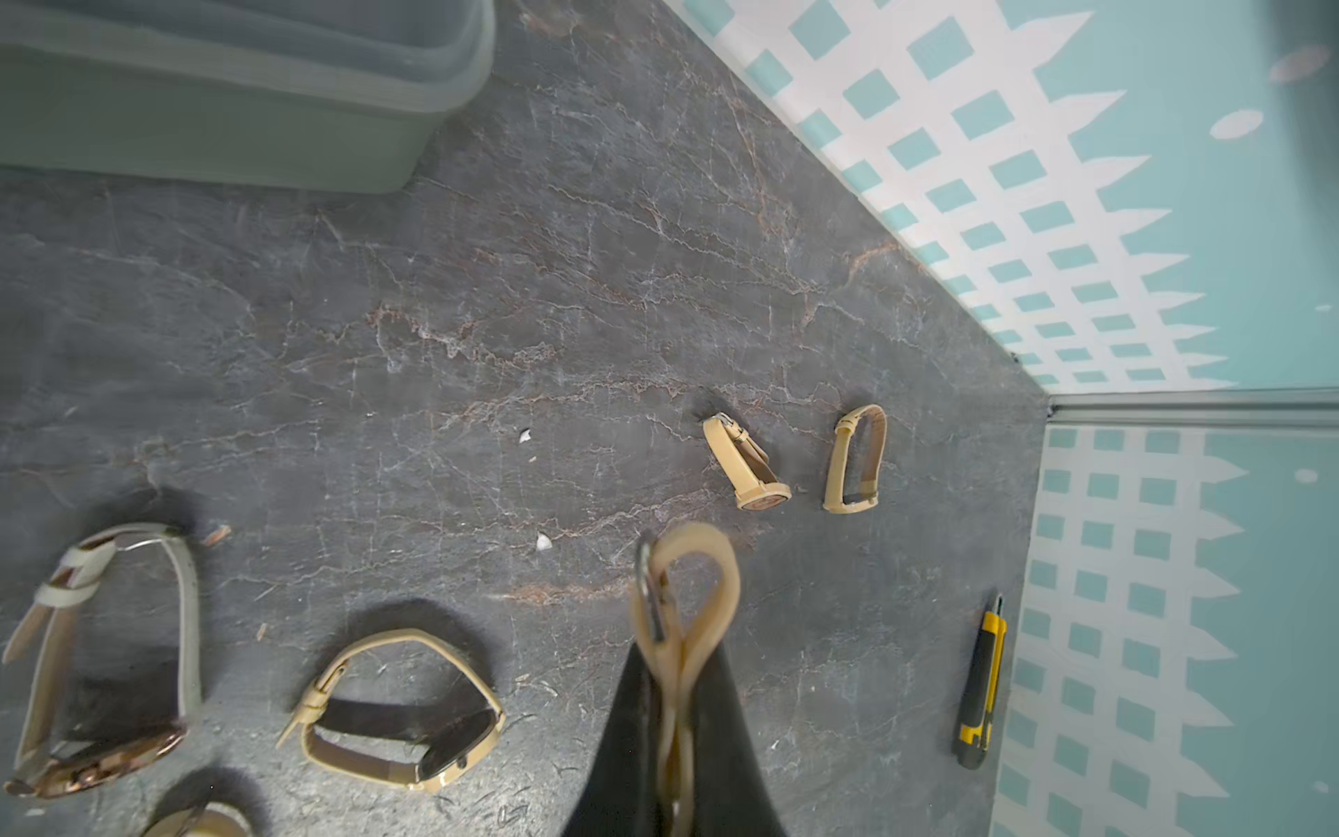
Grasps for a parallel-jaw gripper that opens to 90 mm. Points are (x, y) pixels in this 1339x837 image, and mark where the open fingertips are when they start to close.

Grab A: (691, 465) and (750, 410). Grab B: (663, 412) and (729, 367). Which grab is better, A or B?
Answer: A

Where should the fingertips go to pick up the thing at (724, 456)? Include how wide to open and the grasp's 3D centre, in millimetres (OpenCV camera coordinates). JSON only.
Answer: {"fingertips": [[711, 491], [769, 439]], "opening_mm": 58, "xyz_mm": [44, 36, 312]}

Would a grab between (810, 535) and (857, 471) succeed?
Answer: No

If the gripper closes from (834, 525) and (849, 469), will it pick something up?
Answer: Yes

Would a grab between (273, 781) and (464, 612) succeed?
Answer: Yes

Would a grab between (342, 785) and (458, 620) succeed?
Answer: Yes

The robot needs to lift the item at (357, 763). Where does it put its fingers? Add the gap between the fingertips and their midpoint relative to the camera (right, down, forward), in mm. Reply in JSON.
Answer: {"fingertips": [[352, 792], [460, 614]], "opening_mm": 73, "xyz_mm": [-117, 121, 206]}

